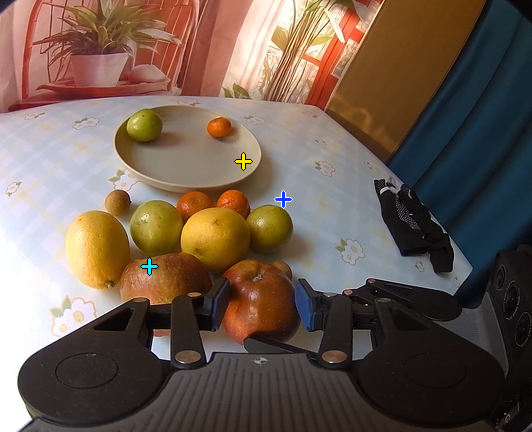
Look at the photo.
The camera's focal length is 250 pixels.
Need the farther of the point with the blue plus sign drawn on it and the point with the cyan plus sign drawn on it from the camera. the point with the blue plus sign drawn on it
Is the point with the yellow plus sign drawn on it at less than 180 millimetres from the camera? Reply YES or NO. NO
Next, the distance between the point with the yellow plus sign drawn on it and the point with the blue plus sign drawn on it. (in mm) 77 millimetres
